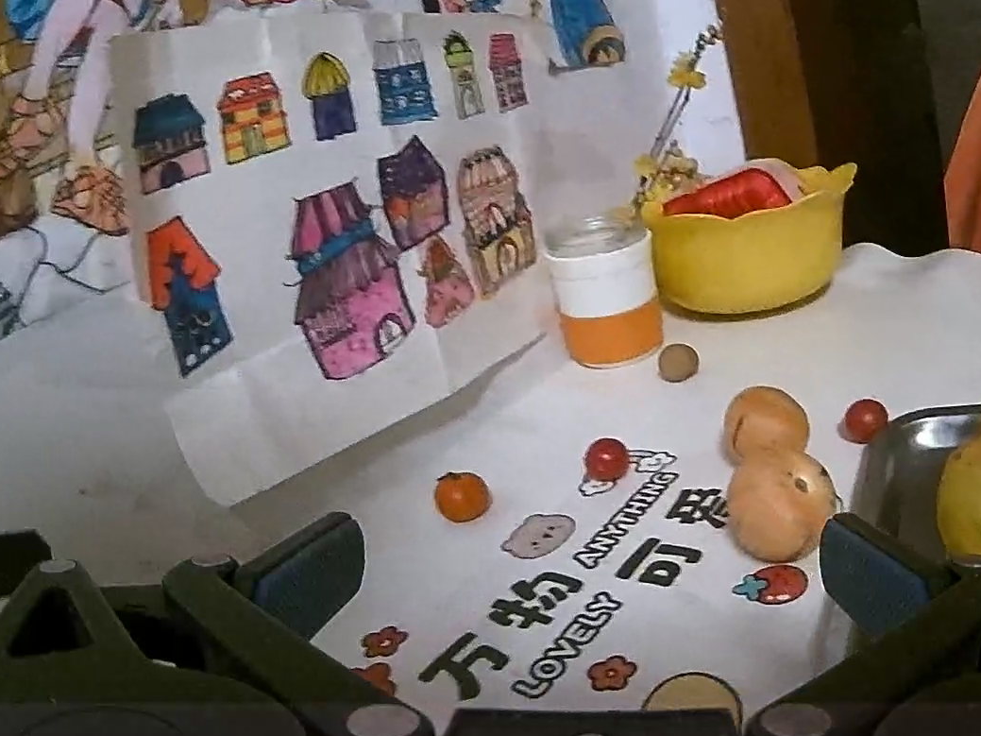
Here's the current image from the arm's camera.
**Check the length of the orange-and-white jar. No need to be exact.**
Probably 12cm.

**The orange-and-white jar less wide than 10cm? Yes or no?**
Yes

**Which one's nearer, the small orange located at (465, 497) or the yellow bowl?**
Should be the small orange.

